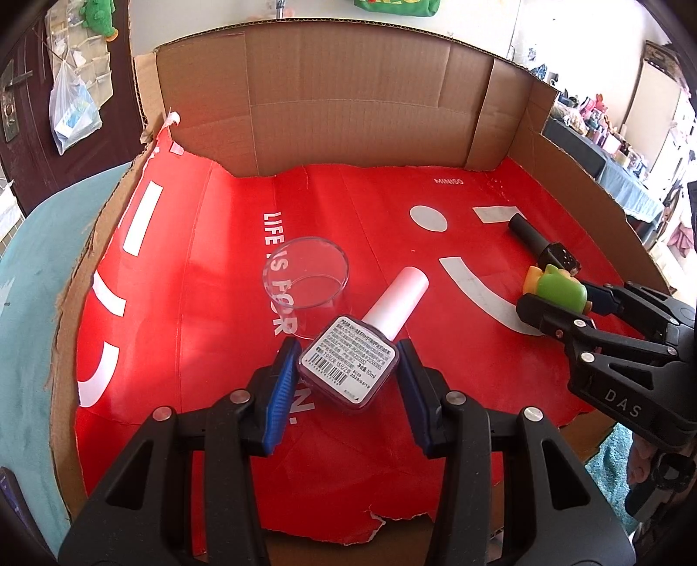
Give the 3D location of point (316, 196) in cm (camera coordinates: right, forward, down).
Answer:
(-2.3, 19.8, -6.3)

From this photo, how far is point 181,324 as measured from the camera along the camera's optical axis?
0.112 m

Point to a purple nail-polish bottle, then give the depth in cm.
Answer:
(348, 366), 10.1 cm

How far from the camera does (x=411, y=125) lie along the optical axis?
211mm

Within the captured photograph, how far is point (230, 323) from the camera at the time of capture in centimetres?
12.9

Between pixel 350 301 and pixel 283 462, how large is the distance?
0.290 feet

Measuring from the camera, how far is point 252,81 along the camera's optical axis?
5.89 inches

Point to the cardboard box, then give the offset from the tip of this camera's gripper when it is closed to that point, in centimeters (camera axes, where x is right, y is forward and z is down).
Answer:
[348,109], offset (0.2, 5.9, -17.3)

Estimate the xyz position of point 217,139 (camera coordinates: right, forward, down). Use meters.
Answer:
(-0.103, 0.177, -0.112)

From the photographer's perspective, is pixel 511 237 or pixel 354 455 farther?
pixel 511 237

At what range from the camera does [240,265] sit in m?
0.155

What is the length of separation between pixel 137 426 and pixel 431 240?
0.204 m

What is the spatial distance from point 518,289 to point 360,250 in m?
0.117

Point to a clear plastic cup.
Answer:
(305, 279)

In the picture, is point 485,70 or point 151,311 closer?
point 151,311

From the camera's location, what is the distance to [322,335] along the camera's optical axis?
110 mm

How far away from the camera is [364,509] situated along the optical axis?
0.080 meters

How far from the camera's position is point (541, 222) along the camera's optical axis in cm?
21.9

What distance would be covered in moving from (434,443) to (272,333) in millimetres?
94

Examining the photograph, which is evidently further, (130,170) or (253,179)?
(253,179)

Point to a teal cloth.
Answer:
(26, 305)
